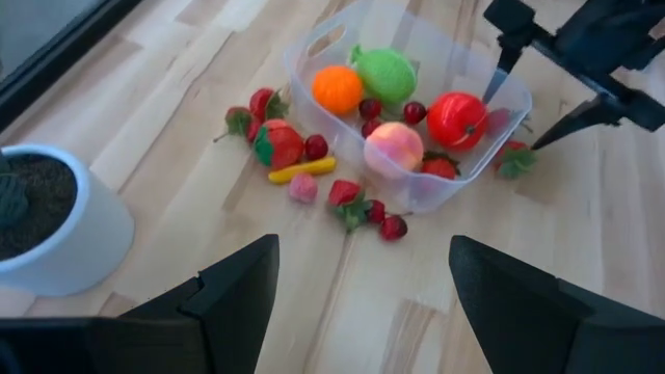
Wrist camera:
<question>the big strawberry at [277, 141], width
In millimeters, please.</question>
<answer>44 mm</answer>
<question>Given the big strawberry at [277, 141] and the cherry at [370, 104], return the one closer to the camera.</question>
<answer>The big strawberry</answer>
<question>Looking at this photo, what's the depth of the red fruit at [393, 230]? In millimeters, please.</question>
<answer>297 mm</answer>
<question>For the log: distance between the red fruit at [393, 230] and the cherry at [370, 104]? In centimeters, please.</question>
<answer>13.6 cm</answer>
